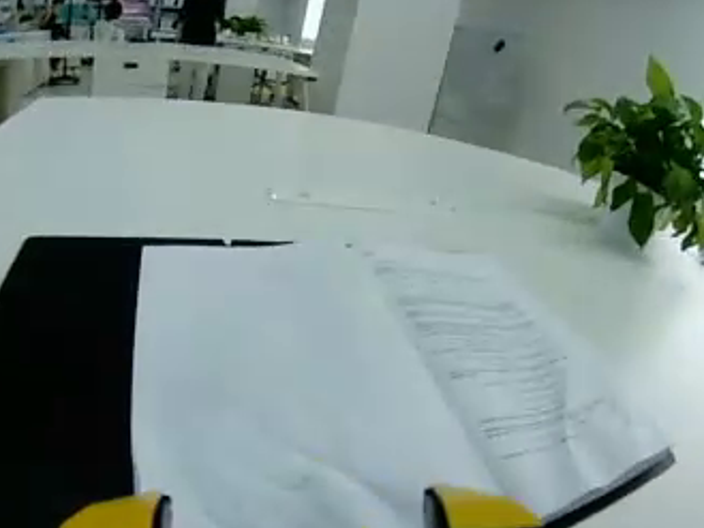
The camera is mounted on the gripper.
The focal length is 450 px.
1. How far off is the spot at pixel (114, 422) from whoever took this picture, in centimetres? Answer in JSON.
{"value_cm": 20.0}
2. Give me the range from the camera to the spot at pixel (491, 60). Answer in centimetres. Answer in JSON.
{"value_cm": 315.7}
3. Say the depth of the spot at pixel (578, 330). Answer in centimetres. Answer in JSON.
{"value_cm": 42.2}
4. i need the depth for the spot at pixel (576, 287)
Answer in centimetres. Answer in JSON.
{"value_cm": 52.1}
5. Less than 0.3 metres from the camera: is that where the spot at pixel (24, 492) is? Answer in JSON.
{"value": true}
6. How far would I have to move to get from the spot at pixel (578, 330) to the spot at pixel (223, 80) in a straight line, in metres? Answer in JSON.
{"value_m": 4.797}
